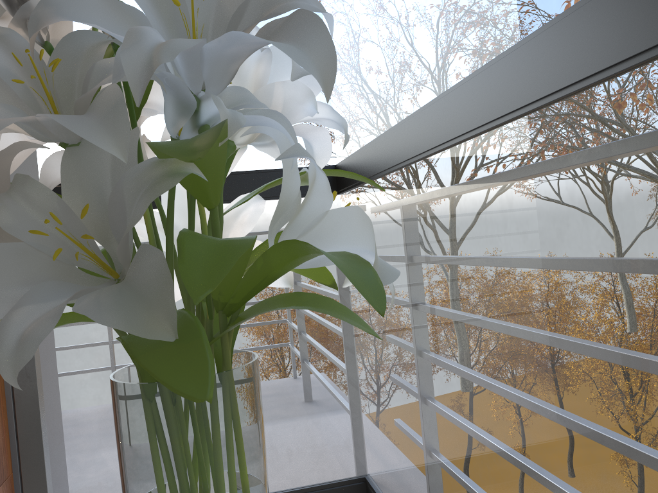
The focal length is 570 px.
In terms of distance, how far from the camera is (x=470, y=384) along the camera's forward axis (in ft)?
65.1

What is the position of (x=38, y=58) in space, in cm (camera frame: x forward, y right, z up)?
(45, -23, 15)

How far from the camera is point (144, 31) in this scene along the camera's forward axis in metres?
0.37

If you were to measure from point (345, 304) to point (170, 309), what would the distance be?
21.1 ft

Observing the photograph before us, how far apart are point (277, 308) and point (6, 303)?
0.70 feet

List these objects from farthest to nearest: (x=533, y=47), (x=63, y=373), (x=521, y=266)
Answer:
(x=63, y=373) → (x=521, y=266) → (x=533, y=47)

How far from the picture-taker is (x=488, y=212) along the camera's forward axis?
284cm

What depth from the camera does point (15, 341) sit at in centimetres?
39

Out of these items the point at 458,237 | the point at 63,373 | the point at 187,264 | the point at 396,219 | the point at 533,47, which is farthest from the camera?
the point at 63,373

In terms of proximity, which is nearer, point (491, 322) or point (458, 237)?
point (458, 237)

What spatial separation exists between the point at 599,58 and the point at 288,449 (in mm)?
6234

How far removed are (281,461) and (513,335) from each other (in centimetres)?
328

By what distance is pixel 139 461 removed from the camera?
496 millimetres

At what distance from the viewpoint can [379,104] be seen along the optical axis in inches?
761

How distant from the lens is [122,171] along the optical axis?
0.46m

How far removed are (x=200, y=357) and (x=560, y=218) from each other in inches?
99.8

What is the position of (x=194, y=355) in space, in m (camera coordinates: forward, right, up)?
(0.38, -0.09, -0.08)

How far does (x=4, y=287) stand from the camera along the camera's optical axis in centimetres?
43

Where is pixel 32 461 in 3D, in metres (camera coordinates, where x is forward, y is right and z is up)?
(1.30, -0.68, -0.50)

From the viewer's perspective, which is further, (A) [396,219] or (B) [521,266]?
(B) [521,266]

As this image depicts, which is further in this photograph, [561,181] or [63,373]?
[63,373]

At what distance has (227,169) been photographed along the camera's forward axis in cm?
64

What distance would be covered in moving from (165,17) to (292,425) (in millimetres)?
6679
